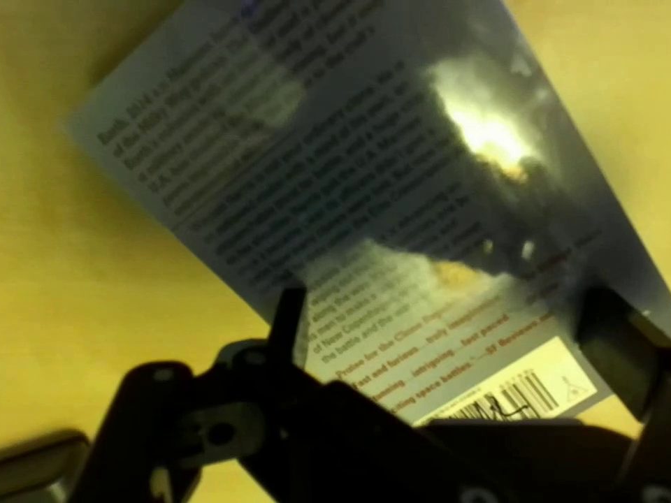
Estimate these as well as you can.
Give the depth of the white barcode label at [523, 384] relative to the camera. No need to be exact.

17 cm

How far is it from the point at [217, 73] over to the white barcode label at [523, 384]? No need to be exact.

13 cm

What's the camera's distance to the point at [161, 365]? No need to be exact.

11 cm

Along the viewing direction, how far away is the point at [395, 38]? No need to be exact.

13 cm

Taking depth into account, what's the distance between the point at [84, 126] and the point at [161, 365]? No need to be exact.

7 cm

From the camera's point of view, which is nearer: the point at [644, 481] or the point at [652, 101]?

the point at [644, 481]

In this picture, how far from the camera is the point at [543, 169]? No need to be exact.

14 cm

